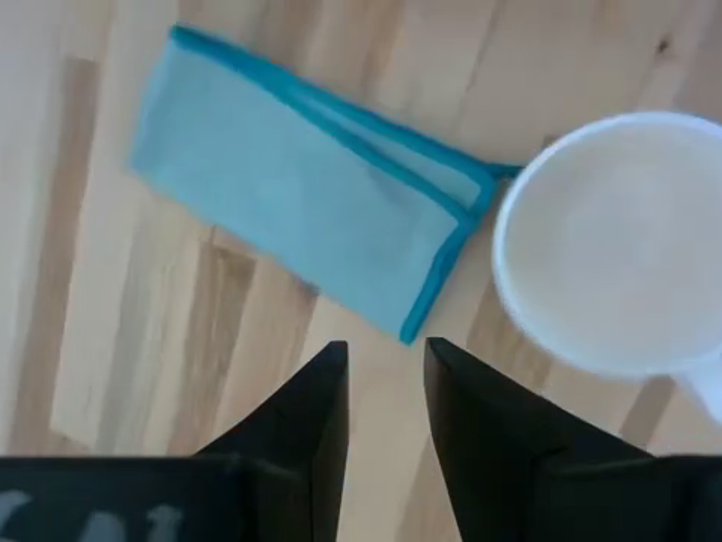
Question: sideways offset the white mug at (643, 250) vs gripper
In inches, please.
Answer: right: 5.3 inches

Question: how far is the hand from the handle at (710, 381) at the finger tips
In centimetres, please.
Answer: 21.3 centimetres

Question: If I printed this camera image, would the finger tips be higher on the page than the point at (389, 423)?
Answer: yes

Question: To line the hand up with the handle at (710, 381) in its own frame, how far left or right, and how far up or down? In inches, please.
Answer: right: 6.7 inches / down: 2.8 inches

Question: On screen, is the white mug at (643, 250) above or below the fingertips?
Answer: above

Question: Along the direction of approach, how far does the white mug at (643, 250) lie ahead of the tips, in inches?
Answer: 5.0 inches

